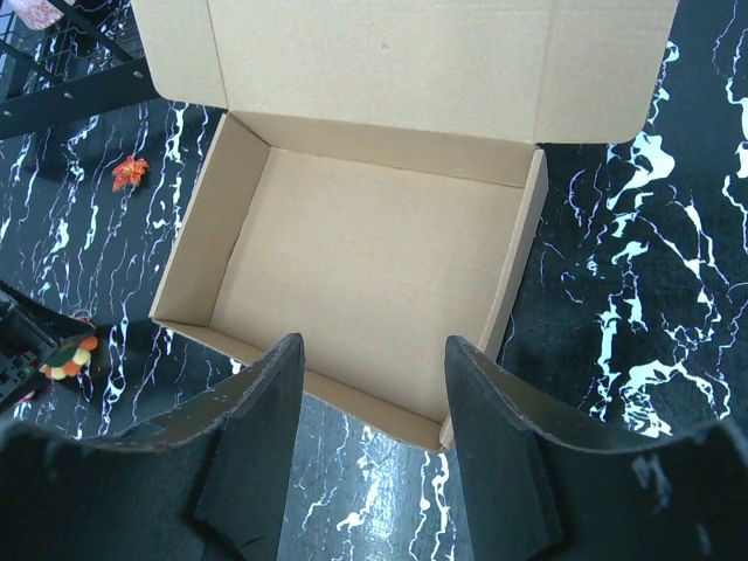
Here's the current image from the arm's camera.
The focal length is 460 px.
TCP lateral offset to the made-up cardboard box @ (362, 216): left by 1.0cm
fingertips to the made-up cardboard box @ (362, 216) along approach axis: 20.3cm
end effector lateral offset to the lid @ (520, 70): right by 8.0cm
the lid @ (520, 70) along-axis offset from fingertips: 16.8cm
